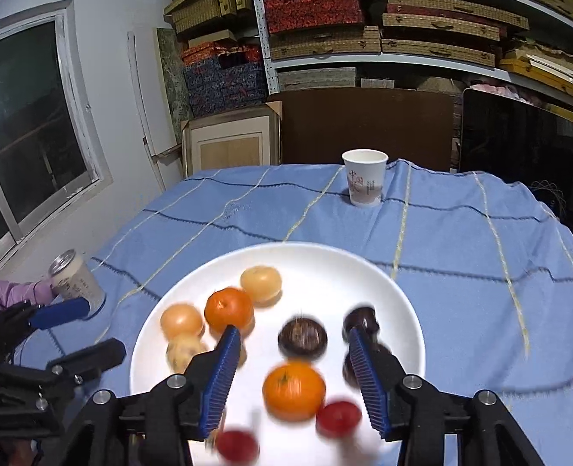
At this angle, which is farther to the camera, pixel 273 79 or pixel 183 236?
pixel 273 79

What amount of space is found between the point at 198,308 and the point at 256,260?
0.279ft

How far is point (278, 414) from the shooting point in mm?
154

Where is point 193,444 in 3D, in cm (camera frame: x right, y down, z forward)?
(-7.5, 15.9, 14.6)

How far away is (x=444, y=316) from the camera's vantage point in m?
0.225

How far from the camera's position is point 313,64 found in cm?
111.2

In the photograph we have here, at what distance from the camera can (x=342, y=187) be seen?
0.492m

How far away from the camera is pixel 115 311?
0.953 feet

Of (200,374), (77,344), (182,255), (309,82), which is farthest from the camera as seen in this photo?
(309,82)

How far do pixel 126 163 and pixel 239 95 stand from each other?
2.387 feet

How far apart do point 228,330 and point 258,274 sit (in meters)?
0.148

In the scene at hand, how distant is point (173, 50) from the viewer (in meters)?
1.268

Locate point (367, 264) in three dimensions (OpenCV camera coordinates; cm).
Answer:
(8.1, 3.0, 25.5)

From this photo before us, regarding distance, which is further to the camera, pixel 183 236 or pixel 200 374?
pixel 183 236

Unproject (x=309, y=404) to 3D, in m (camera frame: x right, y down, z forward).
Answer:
(0.015, 0.113, 0.149)

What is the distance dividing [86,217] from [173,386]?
4.613ft

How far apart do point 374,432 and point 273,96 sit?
1387 mm

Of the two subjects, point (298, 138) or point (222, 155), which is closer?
point (298, 138)

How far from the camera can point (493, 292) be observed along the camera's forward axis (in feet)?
0.764

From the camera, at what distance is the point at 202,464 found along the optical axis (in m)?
0.128

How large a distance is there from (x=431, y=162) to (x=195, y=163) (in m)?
1.280

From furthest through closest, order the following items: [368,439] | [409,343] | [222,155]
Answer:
[222,155]
[409,343]
[368,439]

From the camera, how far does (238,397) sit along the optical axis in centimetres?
18.7
